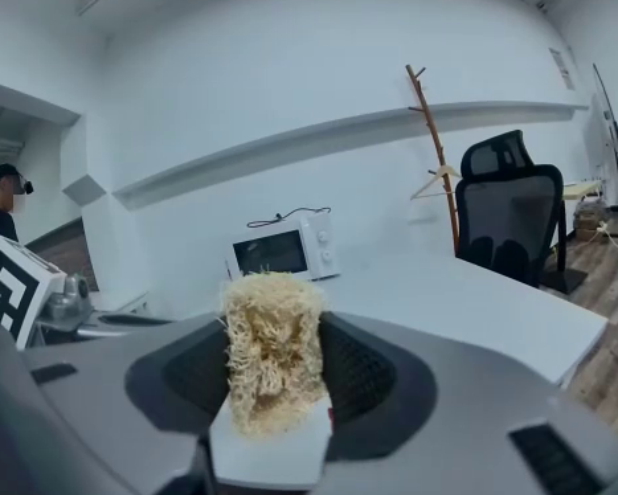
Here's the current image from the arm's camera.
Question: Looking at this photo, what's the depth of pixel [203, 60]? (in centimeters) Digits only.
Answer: 82.3

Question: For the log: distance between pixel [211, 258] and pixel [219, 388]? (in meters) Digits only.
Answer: 1.281

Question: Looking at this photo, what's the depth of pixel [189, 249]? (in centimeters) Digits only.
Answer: 120.9

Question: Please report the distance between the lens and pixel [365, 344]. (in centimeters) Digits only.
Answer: 7.9

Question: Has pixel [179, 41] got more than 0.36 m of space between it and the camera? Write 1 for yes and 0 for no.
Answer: 1

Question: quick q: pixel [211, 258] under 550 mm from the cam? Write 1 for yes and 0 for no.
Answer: 0

